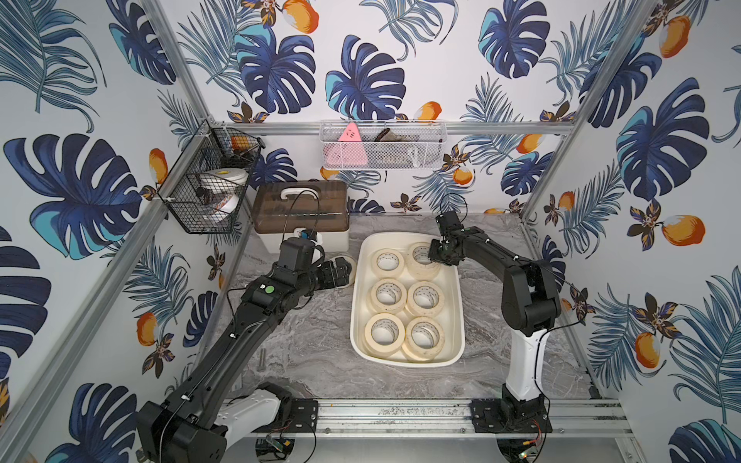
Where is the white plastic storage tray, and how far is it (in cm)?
(405, 311), 93.2 cm
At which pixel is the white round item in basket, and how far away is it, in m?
(221, 180), 0.806 m
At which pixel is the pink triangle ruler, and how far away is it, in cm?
(349, 151), 88.5 cm
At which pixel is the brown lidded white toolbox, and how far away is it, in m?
(325, 210), 0.934 m
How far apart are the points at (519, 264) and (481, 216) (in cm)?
69.4
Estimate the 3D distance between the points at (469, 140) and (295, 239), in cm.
72.6
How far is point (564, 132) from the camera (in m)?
0.958
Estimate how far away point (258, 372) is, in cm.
83.2
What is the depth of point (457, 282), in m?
0.926
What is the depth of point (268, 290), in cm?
51.4
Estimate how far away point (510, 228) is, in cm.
118.6
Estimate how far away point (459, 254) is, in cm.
75.6
